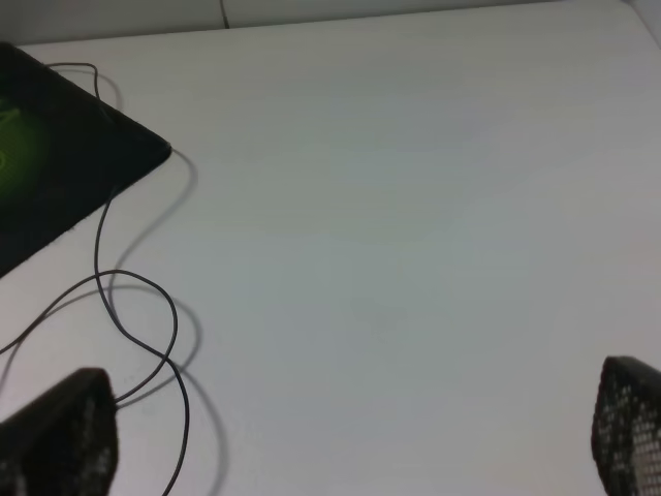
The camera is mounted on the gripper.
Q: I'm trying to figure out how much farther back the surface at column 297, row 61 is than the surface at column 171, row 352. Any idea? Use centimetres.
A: My estimate is 21.0 cm.
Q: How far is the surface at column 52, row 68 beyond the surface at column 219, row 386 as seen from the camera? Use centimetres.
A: Just about 23.3 cm.
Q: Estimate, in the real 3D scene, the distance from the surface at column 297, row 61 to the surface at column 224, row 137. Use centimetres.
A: It comes to 12.9 cm.
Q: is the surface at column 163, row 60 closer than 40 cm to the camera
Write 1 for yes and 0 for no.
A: 0
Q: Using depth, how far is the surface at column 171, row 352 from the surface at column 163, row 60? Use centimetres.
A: About 34.6 cm apart.
